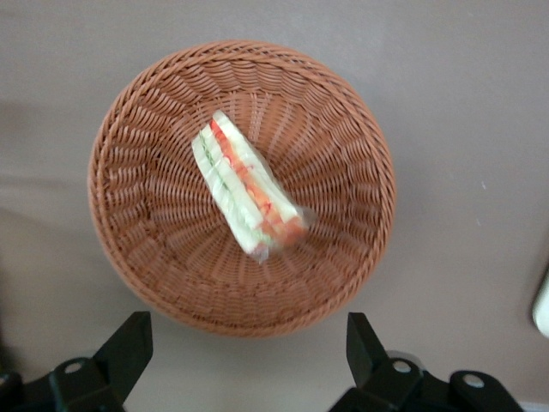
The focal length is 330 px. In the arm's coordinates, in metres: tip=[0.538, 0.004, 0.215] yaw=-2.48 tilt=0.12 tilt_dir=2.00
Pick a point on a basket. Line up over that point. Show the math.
Basket: pixel (129, 128)
Going straight down, the gripper lands at: (262, 250)
Gap right in the picture ≈ -0.129 m
Gap up in the picture ≈ 0.084 m
Picture right, in the arm's axes = (cos(yaw), sin(yaw)) = (cos(-2.48), sin(-2.48)) = (-0.789, -0.614)
Picture up, in the arm's axes = (-sin(yaw), cos(yaw)) = (0.614, -0.789)
Move = gap right × picture right + gap up × picture up = -0.129 × (-0.789, -0.614) + 0.084 × (0.614, -0.789) = (0.153, 0.013) m
Goal = tip + move = (0.538, 0.004) + (0.153, 0.013) = (0.691, 0.017) m
Length of the move = √(0.153² + 0.013²) = 0.154 m
Lined up to begin with (within 0.02 m)? 0.154 ≥ 0.02, so no
